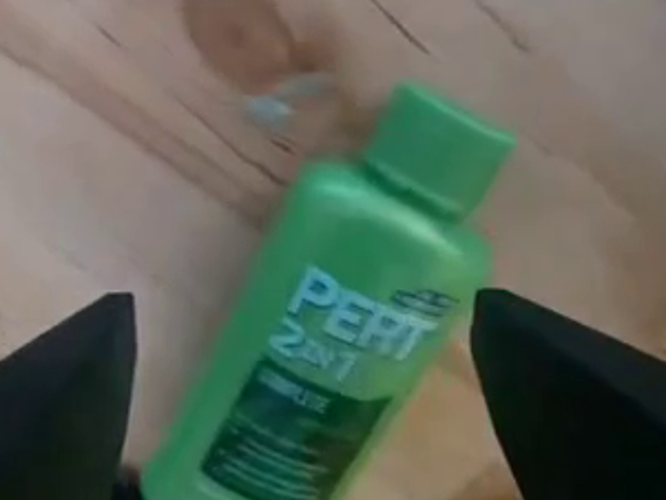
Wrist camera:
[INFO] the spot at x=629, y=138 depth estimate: 144 millimetres
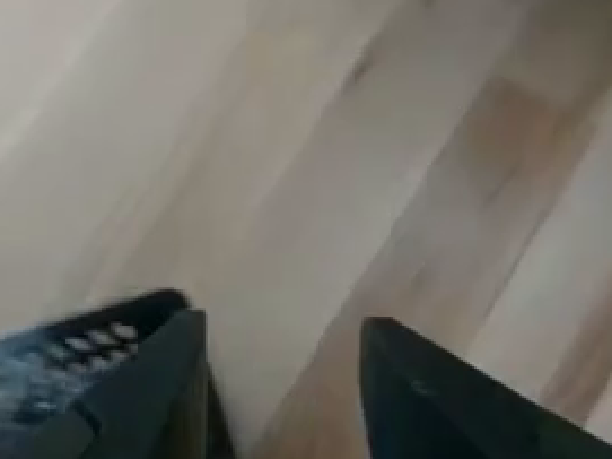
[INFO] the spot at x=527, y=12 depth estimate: 288 millimetres
